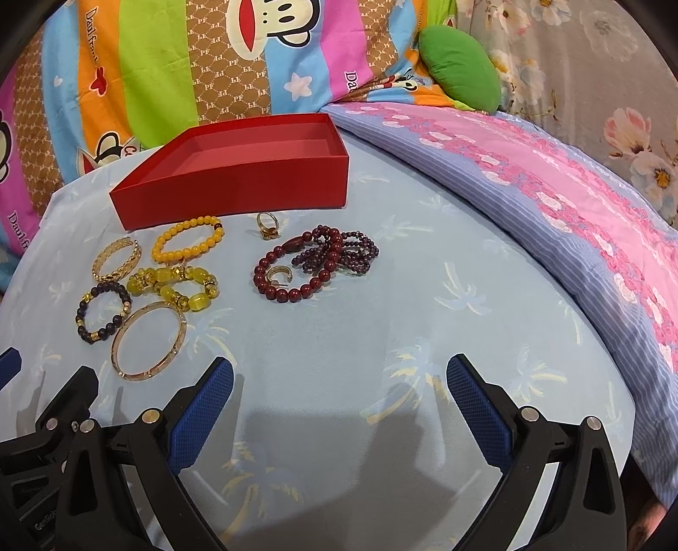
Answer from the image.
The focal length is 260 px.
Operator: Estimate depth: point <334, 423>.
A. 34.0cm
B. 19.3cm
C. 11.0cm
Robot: C
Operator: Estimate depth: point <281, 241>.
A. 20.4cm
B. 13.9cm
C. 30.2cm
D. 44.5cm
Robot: A
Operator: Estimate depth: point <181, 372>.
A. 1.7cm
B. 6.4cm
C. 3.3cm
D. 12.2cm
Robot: D
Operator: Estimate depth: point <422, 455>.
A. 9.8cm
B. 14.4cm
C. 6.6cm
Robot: A
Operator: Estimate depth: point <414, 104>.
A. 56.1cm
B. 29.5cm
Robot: A
